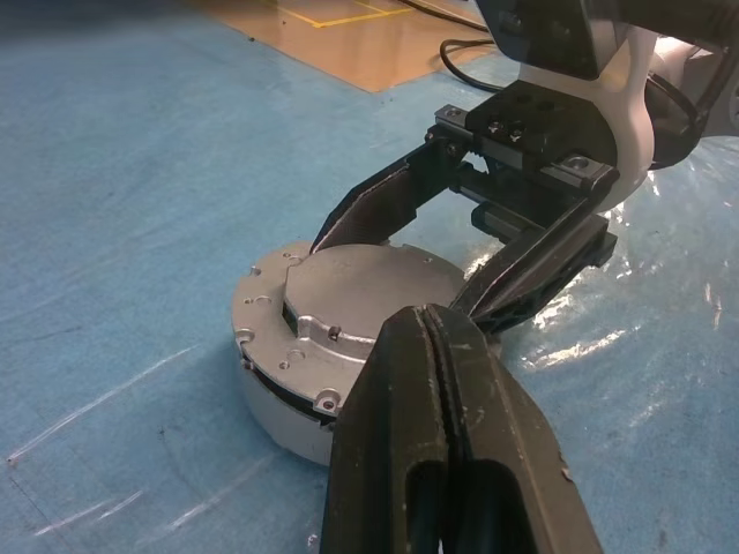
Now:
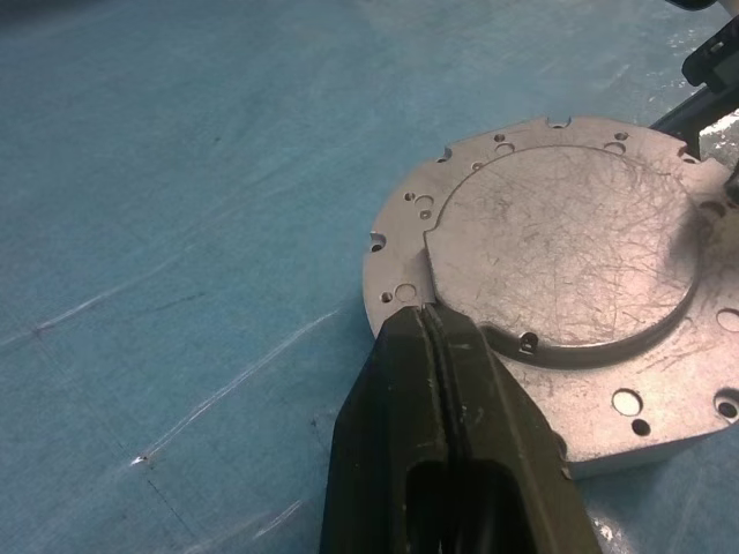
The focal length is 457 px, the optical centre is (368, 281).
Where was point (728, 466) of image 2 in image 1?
hidden
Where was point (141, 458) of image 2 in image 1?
[5, 460]
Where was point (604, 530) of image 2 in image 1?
hidden
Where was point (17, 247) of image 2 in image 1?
out of view
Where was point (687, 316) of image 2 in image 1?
hidden
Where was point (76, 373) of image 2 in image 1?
out of view
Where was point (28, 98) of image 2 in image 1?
out of view
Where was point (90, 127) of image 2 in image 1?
out of view
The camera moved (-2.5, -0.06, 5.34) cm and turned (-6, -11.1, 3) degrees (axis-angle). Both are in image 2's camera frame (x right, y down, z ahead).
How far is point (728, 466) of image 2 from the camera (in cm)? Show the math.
Same point in image 1: hidden, so can't triangulate
Depth ≈ 12.5 cm
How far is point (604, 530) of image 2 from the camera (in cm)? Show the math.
Same point in image 1: hidden, so can't triangulate
Depth ≈ 11.6 cm
